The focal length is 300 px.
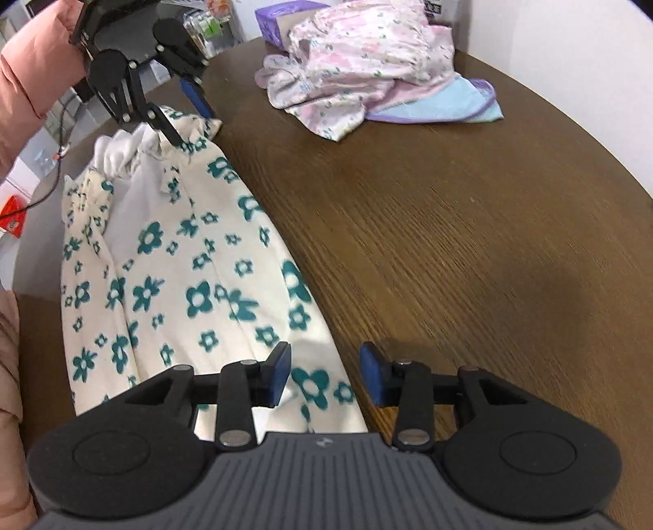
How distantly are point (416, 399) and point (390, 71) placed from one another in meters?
0.287

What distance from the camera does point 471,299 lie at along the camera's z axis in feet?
0.610

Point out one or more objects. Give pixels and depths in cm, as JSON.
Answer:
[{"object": "purple box", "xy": [282, 16], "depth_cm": 33.5}, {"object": "floral garment", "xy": [196, 285], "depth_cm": 21.2}, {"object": "blue cloth", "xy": [449, 106], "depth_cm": 26.0}]

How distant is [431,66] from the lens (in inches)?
9.83

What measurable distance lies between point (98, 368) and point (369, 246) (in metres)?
0.237

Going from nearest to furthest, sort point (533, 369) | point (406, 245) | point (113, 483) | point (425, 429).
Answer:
1. point (113, 483)
2. point (425, 429)
3. point (533, 369)
4. point (406, 245)

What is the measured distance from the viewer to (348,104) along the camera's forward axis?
0.258m

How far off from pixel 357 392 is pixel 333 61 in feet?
0.945

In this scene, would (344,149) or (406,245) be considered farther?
(344,149)

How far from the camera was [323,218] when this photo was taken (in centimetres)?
23.0

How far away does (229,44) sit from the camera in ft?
4.555

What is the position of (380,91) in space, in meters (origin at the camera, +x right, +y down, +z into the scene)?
(0.053, -0.179, 0.256)

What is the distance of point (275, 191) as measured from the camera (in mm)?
249

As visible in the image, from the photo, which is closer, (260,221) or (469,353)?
(469,353)

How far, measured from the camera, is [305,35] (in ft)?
0.981

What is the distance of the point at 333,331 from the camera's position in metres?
0.190

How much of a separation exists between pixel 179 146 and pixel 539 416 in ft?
1.160

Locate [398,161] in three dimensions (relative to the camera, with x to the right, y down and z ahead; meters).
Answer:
(0.063, -0.099, 0.246)
